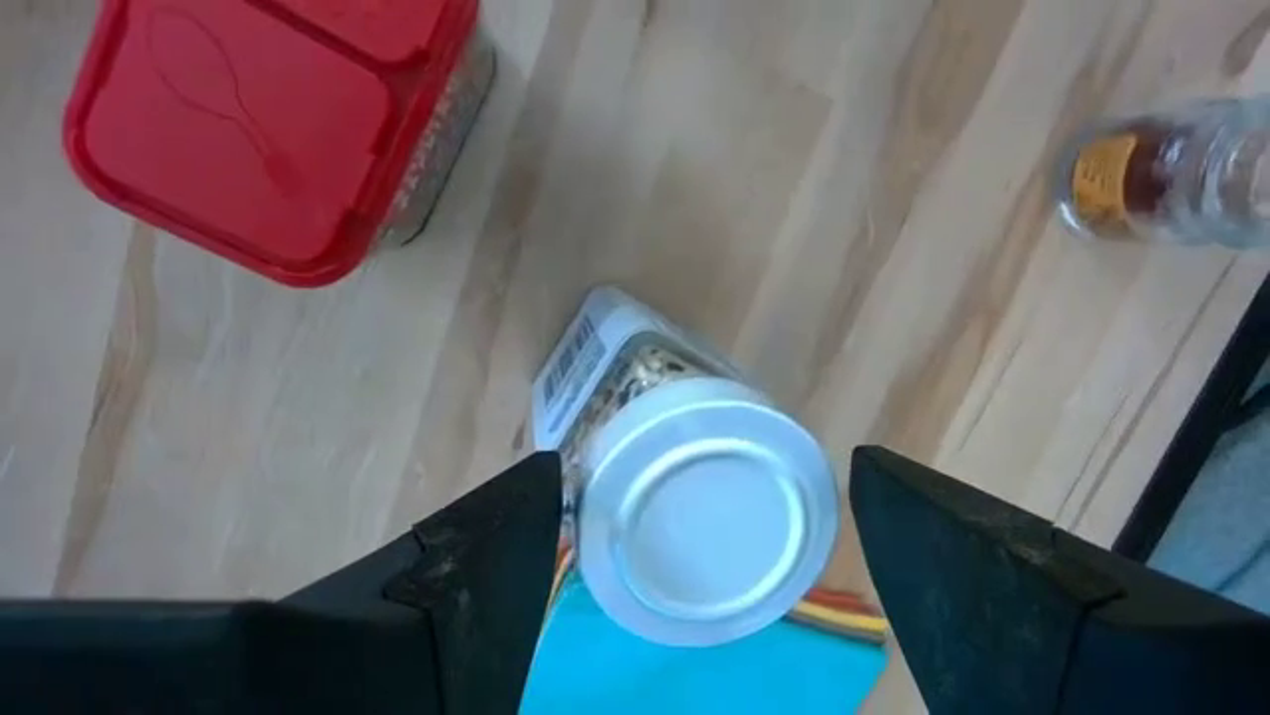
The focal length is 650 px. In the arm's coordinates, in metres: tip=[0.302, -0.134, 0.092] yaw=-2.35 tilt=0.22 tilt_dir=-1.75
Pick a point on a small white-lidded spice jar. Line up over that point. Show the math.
Small white-lidded spice jar: pixel (699, 473)
Where the gripper would land: (698, 475)
Gap right in the image ≈ -0.003 m
Gap up in the image ≈ 0.006 m
Image right, in the arm's axes = (cos(yaw), sin(yaw)) = (cos(-2.35), sin(-2.35)) = (-0.703, -0.711)
Image up, in the arm's axes = (-sin(yaw), cos(yaw)) = (0.711, -0.703)
Move = gap right × image right + gap up × image up = -0.003 × (-0.703, -0.711) + 0.006 × (0.711, -0.703) = (0.006, -0.002) m
Goal = tip + move = (0.302, -0.134) + (0.006, -0.002) = (0.308, -0.136) m
Distance to move = √(0.006² + (-0.002)²) = 0.006 m
Lined up to begin with (within 0.02 m)? 0.006 < 0.02, so yes
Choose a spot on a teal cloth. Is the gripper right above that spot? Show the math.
Teal cloth: pixel (790, 672)
Where the gripper would land: (698, 475)
Gap right in the image ≈ 0.062 m
Gap up in the image ≈ -0.118 m
Image right, in the arm's axes = (cos(yaw), sin(yaw)) = (cos(-2.35), sin(-2.35)) = (-0.703, -0.711)
Image up, in the arm's axes = (-sin(yaw), cos(yaw)) = (0.711, -0.703)
Move = gap right × image right + gap up × image up = 0.062 × (-0.703, -0.711) + (-0.118) × (0.711, -0.703) = (-0.127, 0.039) m
Goal = tip + move = (0.302, -0.134) + (-0.127, 0.039) = (0.175, -0.095) m
Distance to move = √((-0.127)² + 0.039²) = 0.133 m
Lined up (within 0.02 m)? 0.133 ≥ 0.02, so no
